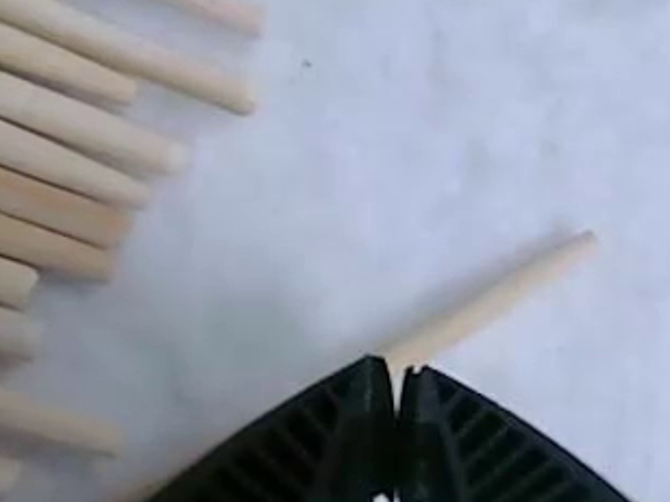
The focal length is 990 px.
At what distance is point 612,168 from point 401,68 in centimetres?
3.6

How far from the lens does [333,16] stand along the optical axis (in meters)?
0.142

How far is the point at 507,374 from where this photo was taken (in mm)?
144

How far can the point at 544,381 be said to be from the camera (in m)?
0.145

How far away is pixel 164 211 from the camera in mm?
135

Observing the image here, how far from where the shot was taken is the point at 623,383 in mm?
147

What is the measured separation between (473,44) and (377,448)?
2.47 inches

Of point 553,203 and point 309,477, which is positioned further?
point 553,203

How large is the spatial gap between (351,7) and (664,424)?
0.079 metres

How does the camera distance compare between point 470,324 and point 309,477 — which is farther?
point 470,324

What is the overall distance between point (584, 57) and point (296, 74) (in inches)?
1.77

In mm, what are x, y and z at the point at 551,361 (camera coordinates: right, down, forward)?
(32, 17, 145)

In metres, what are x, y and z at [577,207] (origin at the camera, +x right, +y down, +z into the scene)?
(0.037, -0.007, 0.148)

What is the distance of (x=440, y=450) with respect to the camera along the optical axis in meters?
0.112

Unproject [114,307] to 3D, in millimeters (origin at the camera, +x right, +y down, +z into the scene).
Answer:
(-29, 7, 133)

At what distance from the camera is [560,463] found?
10.7 cm

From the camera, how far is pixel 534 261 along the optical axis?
0.145 meters

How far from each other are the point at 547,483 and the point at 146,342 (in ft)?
0.188

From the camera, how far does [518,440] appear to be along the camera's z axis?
11.1 cm

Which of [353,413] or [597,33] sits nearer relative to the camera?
[353,413]

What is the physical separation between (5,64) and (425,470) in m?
0.072
